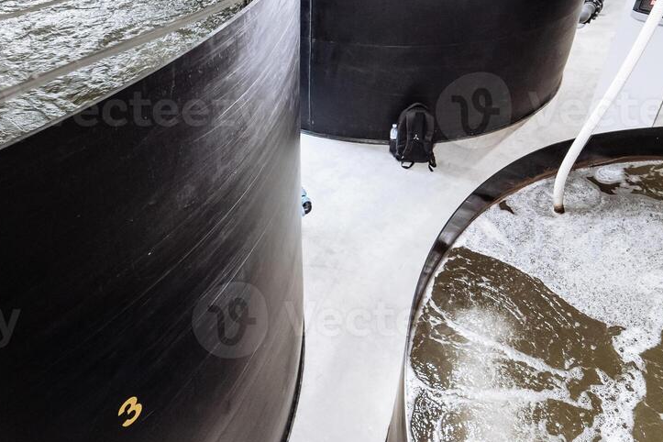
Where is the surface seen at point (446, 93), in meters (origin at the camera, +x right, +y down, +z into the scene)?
(1.02, -1.17, 5.17)

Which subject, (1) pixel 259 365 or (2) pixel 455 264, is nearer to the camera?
(2) pixel 455 264

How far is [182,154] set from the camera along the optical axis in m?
1.48

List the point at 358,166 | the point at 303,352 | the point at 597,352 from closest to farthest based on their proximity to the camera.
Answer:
the point at 597,352 < the point at 303,352 < the point at 358,166

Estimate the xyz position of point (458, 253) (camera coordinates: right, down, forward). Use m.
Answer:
(0.45, 0.10, 2.18)

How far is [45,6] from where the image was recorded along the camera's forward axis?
0.79 meters

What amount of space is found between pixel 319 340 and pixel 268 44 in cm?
245

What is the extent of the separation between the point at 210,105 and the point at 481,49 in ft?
13.2

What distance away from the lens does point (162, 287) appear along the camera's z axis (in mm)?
1628

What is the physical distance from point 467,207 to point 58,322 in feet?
5.05

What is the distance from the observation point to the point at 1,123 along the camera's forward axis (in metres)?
1.48

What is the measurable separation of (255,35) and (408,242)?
3073 millimetres

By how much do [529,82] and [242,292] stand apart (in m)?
4.47

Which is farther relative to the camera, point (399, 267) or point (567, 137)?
point (567, 137)

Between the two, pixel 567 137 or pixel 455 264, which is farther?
pixel 567 137

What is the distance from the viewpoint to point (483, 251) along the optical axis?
7.17 ft

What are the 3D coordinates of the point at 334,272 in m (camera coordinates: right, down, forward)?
(0.01, 0.35, 4.26)

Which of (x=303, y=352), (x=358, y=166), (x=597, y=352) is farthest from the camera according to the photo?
(x=358, y=166)

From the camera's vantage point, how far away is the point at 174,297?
66.9 inches

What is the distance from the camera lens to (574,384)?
183cm

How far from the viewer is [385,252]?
442 cm

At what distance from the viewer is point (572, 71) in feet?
21.8

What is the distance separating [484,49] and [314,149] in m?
1.75
